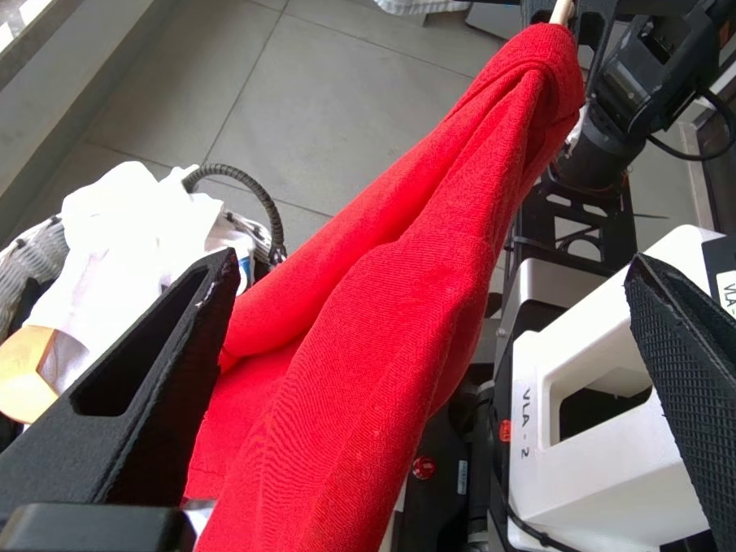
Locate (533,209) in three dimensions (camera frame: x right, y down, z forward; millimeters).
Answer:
(193, -77, 611)

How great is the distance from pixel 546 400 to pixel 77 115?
3.396ft

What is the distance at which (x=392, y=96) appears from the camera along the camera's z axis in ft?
4.477

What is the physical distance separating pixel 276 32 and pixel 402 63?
1.101 ft

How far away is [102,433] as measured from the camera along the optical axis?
7.5 centimetres

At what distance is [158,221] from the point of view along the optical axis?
1.994ft

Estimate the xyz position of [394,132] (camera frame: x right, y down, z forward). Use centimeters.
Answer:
(6.4, -35.2, 130.5)

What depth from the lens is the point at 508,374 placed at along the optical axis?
1.714 feet

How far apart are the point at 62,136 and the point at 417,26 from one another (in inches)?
39.34

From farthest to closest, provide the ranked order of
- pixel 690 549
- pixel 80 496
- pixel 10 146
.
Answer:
pixel 10 146
pixel 690 549
pixel 80 496

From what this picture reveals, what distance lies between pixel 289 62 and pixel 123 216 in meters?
0.870

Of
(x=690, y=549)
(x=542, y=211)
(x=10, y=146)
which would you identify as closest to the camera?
(x=690, y=549)

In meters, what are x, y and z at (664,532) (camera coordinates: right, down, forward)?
(0.219, 0.189, 0.373)

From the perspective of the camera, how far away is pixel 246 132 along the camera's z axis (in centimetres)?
119.0

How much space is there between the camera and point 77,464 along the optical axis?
7.1 cm

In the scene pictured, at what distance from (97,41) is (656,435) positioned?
117.3cm

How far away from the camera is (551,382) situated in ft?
1.467

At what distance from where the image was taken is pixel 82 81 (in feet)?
3.432

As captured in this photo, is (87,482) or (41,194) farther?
(41,194)

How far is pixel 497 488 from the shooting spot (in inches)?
18.57

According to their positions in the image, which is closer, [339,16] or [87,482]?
[87,482]
